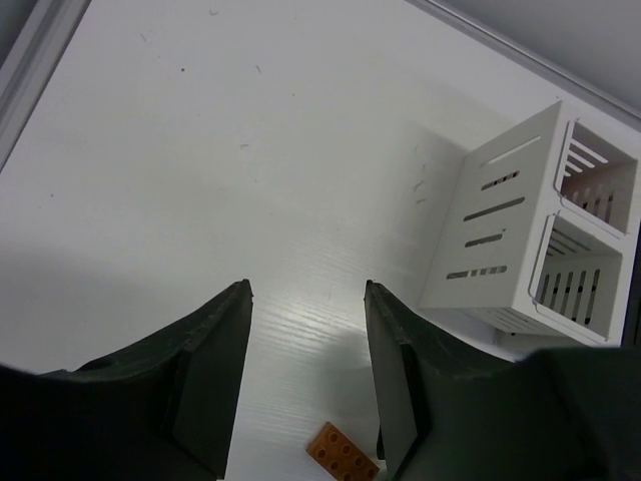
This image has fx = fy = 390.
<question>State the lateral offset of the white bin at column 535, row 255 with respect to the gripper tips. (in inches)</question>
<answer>The left/right gap between the gripper fingers and the white bin measures 6.5 inches right.</answer>
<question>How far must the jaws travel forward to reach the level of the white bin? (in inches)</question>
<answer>The fingertips would draw even with the white bin after a forward move of 3.8 inches.</answer>
